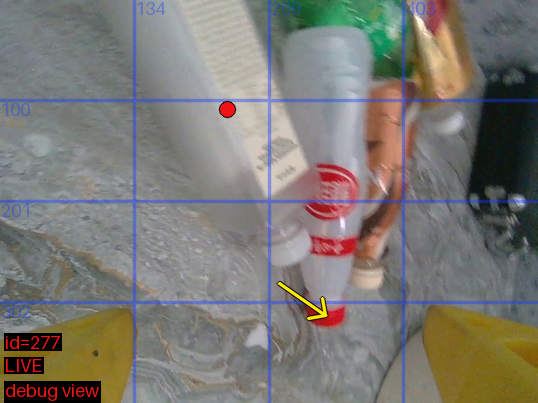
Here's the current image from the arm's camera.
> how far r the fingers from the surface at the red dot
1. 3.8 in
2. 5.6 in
1.
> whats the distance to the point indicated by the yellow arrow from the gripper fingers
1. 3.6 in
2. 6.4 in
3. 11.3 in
2.
